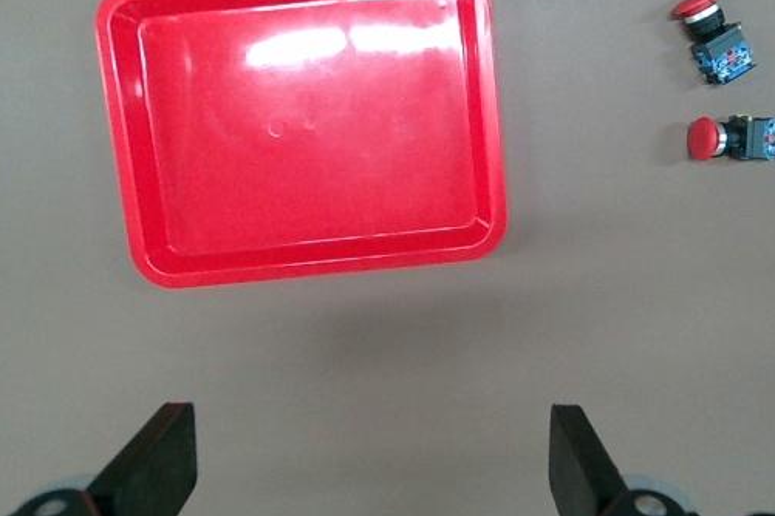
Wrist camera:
Is the red tray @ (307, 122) positioned to the left or right of the gripper in this frame? Tell me briefly. Left, as far as I can tell.
From this vantage point, how far off is the red tray? Answer in a sentence. Its depth is about 21.2 inches.
How far above or below the gripper's pointing line is the red tray in the wrist camera image? Answer in a sentence. I'd say 3.5 inches up.
